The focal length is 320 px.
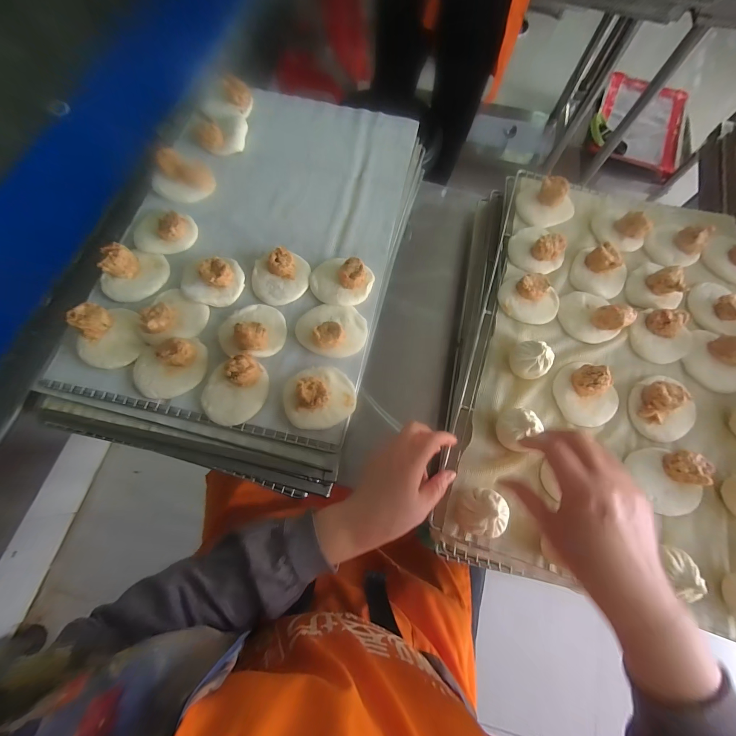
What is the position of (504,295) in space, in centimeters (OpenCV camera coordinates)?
(19.6, -10.5, 46.6)

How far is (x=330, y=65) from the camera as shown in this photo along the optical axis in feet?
3.72

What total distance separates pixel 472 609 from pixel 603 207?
0.69 m

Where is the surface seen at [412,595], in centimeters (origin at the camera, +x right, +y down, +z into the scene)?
(6.5, 32.6, 46.4)

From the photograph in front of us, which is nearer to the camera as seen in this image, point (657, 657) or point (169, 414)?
point (657, 657)

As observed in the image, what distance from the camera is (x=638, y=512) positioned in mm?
254

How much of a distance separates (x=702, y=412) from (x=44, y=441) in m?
0.93

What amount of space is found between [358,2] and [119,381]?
185.1 cm

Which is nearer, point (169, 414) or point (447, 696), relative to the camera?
point (447, 696)

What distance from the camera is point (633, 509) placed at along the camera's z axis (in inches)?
9.91

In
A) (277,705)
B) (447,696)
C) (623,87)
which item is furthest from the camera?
(623,87)

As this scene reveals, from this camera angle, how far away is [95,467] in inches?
45.93

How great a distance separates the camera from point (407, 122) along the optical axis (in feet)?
1.93

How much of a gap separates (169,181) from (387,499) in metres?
0.57

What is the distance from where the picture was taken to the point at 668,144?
152.2 centimetres

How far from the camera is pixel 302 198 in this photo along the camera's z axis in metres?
0.52

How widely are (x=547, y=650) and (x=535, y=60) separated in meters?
2.99

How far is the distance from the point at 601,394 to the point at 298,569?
16.52 inches

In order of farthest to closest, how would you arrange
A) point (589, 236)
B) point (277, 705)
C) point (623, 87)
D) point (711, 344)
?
point (623, 87)
point (589, 236)
point (711, 344)
point (277, 705)

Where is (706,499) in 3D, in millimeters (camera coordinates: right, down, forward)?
(410, 159, 391)

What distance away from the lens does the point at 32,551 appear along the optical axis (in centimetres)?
97.7

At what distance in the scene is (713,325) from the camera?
1.547 feet

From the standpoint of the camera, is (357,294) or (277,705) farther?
(357,294)
